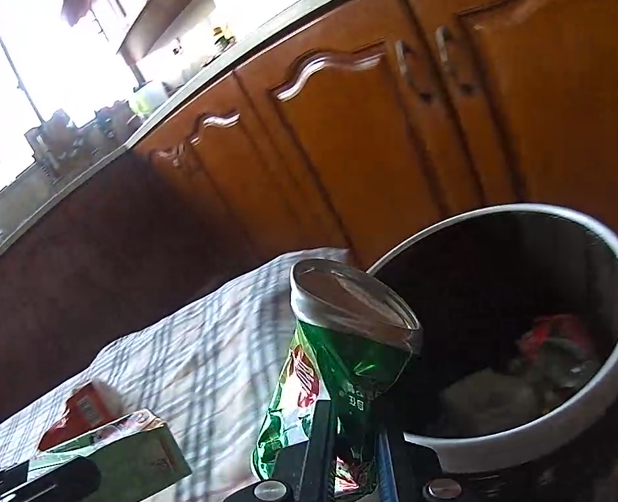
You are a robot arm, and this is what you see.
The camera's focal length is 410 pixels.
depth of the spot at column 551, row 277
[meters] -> 0.270 m
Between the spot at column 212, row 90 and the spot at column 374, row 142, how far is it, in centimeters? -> 45.3 cm
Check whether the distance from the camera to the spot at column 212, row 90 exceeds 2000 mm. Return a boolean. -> False
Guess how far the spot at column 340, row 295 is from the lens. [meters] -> 0.119 m
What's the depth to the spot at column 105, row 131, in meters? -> 1.739 m
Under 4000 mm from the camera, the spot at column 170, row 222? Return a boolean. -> True
